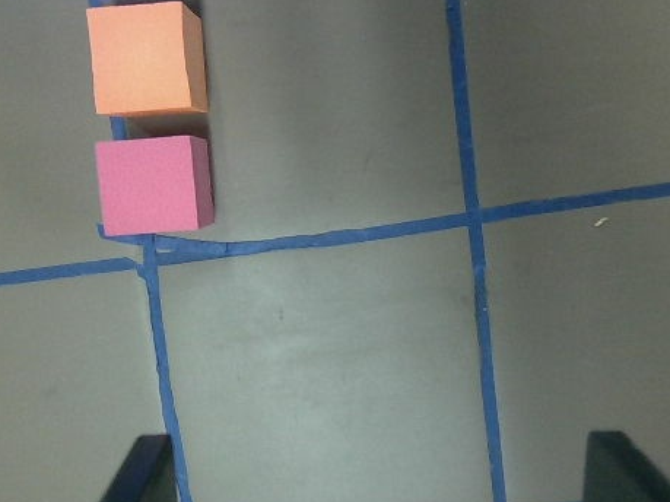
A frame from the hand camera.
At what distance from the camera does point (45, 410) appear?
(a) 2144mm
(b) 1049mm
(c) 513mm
(c)
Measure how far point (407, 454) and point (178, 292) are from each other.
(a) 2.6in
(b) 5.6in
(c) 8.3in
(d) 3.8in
(c)
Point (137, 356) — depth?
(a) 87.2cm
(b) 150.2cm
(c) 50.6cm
(c)
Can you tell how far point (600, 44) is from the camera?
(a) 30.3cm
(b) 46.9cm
(b)
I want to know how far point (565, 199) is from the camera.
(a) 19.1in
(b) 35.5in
(a)
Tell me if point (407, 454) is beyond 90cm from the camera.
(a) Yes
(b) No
(b)
